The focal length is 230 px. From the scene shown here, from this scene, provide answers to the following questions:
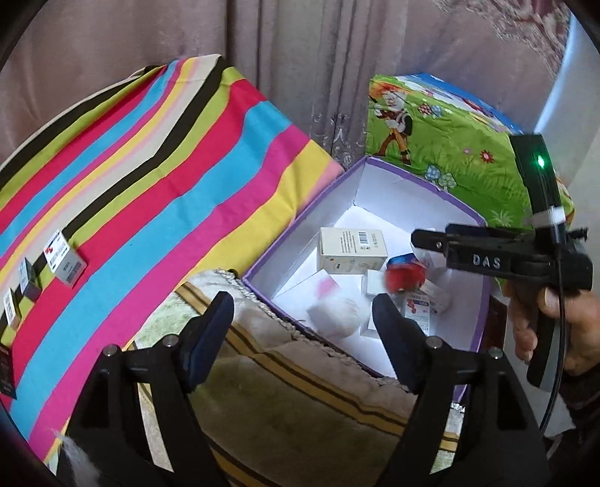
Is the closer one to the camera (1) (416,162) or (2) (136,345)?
(2) (136,345)

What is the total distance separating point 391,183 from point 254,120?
0.251 meters

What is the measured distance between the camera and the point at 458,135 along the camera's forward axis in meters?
0.443

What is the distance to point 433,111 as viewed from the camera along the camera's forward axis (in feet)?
1.473

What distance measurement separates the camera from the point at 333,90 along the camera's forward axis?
33.52 inches

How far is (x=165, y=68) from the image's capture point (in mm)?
408

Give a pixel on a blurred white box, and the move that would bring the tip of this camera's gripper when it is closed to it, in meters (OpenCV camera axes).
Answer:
(331, 313), offset (0.035, 0.064, 0.142)

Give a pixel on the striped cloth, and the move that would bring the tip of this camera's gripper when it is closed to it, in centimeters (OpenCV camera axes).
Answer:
(150, 187), offset (-22.9, -10.3, 15.5)

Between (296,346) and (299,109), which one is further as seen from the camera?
(299,109)

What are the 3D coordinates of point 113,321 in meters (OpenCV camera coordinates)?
(-0.190, 0.089, 0.160)

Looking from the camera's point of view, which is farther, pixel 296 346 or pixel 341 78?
pixel 341 78

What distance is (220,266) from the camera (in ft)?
0.695

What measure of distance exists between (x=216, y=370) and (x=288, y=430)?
0.050 m

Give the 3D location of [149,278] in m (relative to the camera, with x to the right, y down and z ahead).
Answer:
(-0.160, 0.047, 0.198)

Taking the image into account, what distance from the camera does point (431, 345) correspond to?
6.9cm

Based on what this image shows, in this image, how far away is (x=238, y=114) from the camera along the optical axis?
32.1cm

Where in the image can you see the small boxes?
(63, 262)

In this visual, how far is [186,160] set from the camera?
1.063 ft

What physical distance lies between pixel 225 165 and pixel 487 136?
0.582 m

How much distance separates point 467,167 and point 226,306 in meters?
0.628
